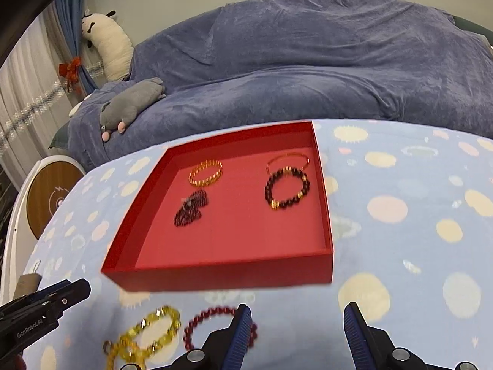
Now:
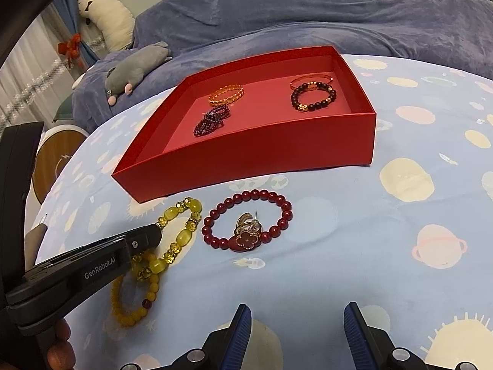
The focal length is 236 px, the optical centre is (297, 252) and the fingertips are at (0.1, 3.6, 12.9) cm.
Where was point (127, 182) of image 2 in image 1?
[113, 277]
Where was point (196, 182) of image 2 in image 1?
[177, 287]
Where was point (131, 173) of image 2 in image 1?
[114, 273]
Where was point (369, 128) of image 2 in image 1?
[327, 263]
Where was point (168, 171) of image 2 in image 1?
[150, 277]
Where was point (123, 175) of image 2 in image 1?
[108, 273]
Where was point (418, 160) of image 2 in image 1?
[379, 274]
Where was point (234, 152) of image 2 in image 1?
[206, 275]
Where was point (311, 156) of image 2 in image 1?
[277, 278]
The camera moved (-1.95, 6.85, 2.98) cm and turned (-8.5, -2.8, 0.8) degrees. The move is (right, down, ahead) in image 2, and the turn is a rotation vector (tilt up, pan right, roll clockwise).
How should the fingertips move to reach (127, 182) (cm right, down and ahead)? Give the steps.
In image 1: (113, 277)
Lens distortion: too large to triangulate
Estimated depth: about 17.9 cm
Right of the camera: about -16.6 cm
Down from the camera: about -6.8 cm
Offset = (right, down, depth) - fingertips = (-16.6, -6.8, 17.9) - (0.1, 3.6, 12.9) = (-16.7, -10.4, 5.0) cm
Between the fingers? no
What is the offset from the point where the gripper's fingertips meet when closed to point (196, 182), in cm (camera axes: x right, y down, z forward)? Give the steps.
In image 1: (177, 287)
Lens distortion: too large to triangulate
Estimated depth: about 19.2 cm
Right of the camera: about -9.0 cm
Down from the camera: about -6.3 cm
Offset = (right, down, depth) - fingertips = (-9.0, -6.3, 19.2) - (0.1, 3.6, 12.9) = (-9.1, -9.9, 6.3) cm
Between the fingers? no
